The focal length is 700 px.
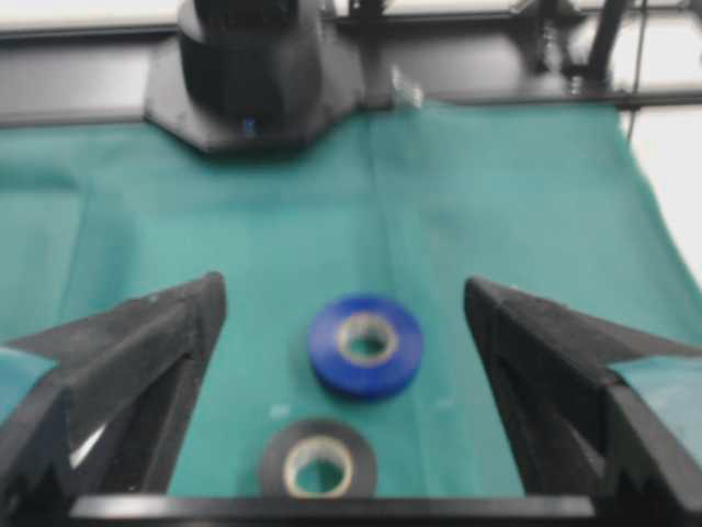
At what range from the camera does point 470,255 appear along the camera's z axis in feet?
1.753

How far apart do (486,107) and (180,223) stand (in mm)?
307

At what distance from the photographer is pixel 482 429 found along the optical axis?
17.05 inches

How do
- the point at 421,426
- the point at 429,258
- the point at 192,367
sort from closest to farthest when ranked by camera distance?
the point at 192,367 → the point at 421,426 → the point at 429,258

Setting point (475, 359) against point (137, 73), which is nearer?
point (475, 359)

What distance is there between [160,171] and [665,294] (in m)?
0.414

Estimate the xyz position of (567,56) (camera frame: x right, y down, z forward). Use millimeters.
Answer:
(236, -210, 724)

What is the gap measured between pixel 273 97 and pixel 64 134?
7.65 inches

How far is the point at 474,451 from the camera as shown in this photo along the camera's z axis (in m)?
0.423

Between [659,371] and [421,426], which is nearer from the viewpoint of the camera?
[659,371]

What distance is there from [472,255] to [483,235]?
0.95 inches

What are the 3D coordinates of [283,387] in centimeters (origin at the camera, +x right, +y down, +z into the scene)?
(-3.6, 8.3, 45.2)

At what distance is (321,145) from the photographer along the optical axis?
24.44 inches

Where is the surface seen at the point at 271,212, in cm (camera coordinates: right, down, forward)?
(-5.5, -3.7, 56.4)

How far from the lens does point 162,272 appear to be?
0.520 m

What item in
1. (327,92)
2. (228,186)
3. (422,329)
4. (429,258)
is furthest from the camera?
(327,92)

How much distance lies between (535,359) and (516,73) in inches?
25.31

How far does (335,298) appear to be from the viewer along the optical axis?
503 millimetres

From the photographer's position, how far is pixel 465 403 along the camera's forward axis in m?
0.446

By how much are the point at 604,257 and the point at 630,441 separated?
0.488 meters

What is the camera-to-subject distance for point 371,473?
1.287 feet

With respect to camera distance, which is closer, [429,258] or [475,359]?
[475,359]

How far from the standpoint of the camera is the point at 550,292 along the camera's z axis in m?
0.512
